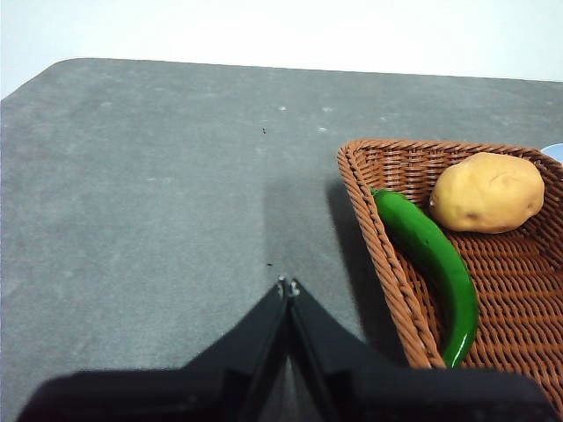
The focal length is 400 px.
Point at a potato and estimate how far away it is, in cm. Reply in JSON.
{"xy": [486, 192], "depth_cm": 29.8}
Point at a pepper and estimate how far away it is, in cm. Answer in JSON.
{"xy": [431, 258], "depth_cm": 27.6}
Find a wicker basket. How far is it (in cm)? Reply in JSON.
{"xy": [396, 273], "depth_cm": 21.4}
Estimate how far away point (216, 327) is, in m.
0.254
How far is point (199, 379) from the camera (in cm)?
5.5
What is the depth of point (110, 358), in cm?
23.2
